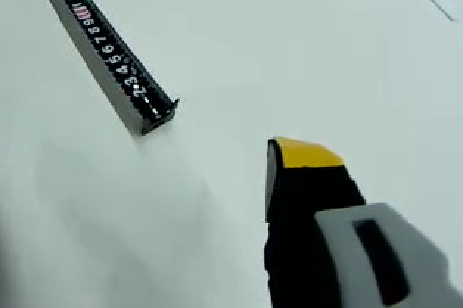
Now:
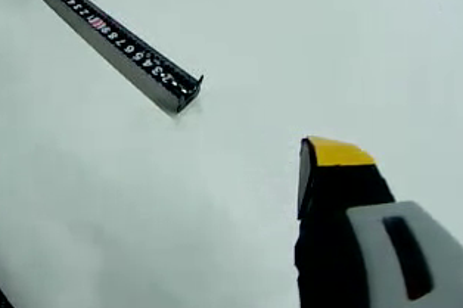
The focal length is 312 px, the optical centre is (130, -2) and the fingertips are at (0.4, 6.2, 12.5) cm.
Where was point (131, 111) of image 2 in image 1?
[97, 121]
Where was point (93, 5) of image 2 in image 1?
out of view
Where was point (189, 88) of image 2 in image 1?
[162, 110]
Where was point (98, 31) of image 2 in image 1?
[79, 22]
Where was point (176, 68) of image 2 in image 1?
[152, 83]
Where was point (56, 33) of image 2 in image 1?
[41, 16]
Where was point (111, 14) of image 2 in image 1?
[97, 5]
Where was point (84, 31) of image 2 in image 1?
[67, 20]
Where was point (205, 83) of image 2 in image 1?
[182, 105]
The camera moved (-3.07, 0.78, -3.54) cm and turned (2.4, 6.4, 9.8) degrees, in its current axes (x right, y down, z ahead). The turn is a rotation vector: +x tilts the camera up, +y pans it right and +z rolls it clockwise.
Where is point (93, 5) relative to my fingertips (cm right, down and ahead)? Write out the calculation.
In image 1: out of view, so can't triangulate
Estimated depth ≈ 28.3 cm
Right of the camera = (x - centre x) * depth / focal length = (93 - 130) * 28.3 / 312 = -3.4 cm
Down from the camera = (y - centre y) * depth / focal length = (5 - (-2)) * 28.3 / 312 = 0.6 cm
Offset = (right, down, depth) - fingertips = (-3.4, 0.6, 28.3) - (0.4, 6.2, 12.5) = (-3.8, -5.6, 15.8) cm
Between the fingers? no
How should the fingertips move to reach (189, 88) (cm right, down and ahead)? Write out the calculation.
In image 1: (162, 110)
Lens distortion: small
Corrected for the turn = (162, 110) rotated by (-2.4, -6.4, -9.8) degrees = (147, 120)
Shift in x = 147 - 189 = -42 px
Pixels from centre = 147 - 130 = 17 px
Depth = (focal length * move right - pixels from centre * move ahead) / shift = (312 * (-3.07) - 17 * (-3.54)) / (-42) = (-957.84 - (-60.18)) / (-42) = -897.66 / (-42) = 21.4 cm
Right of the camera ≈ 4.2 cm
Down from the camera ≈ 6.5 cm
Offset = (right, down, depth) - fingertips = (4.2, 6.5, 21.4) - (0.4, 6.2, 12.5) = (3.8, 0.3, 8.9) cm
Between the fingers? no
